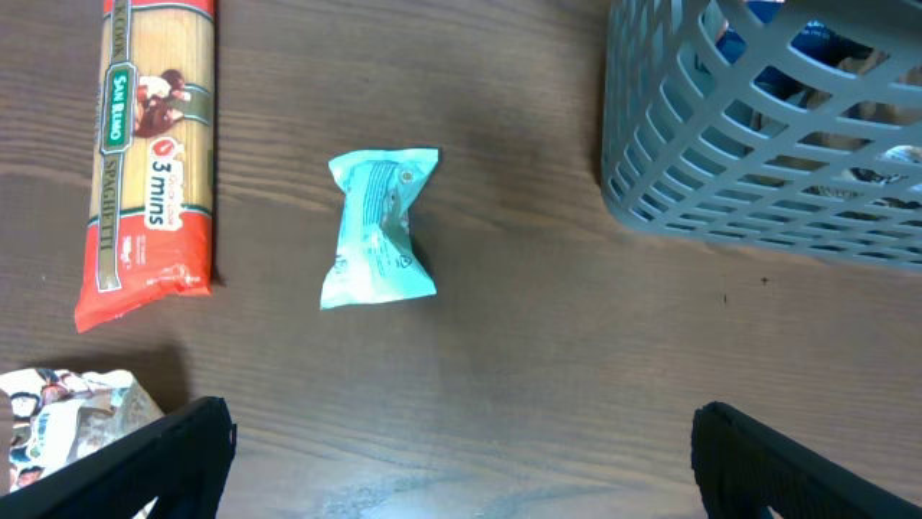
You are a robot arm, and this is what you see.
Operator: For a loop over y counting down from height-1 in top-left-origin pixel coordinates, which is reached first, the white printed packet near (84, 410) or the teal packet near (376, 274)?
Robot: The white printed packet
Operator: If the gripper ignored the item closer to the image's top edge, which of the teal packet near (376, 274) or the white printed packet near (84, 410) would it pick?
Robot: The white printed packet
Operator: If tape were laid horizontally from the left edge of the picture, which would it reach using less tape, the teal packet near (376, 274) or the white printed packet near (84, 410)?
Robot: The white printed packet
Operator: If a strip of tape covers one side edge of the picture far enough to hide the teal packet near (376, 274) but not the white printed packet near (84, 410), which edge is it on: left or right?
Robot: Right
